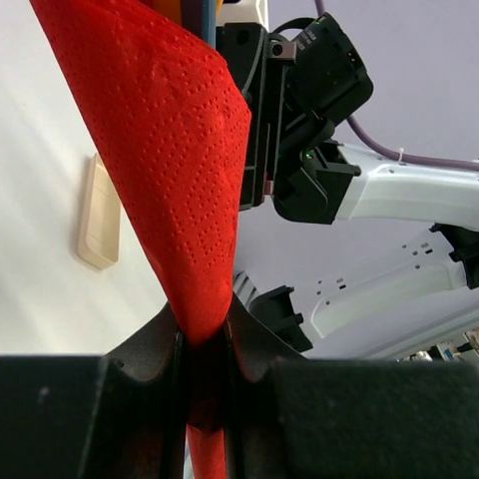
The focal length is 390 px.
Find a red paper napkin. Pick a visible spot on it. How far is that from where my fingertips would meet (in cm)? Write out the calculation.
Where the fingertips would meet: pixel (202, 289), depth ≈ 14.9 cm
Red paper napkin: pixel (163, 107), depth ≈ 7.6 cm
Ahead = object depth − fingertip depth = 7.6 − 14.9 = -7.3 cm
Right of the fingertips ≈ -0.6 cm
Down from the fingertips ≈ -4.4 cm
Straight-line distance = √(ahead² + right² + down²) = √((-7.3)² + (-0.6)² + (-4.4)²) = 8.5 cm
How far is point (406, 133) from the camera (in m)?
0.69
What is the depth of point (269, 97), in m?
0.24
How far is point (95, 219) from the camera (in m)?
0.50
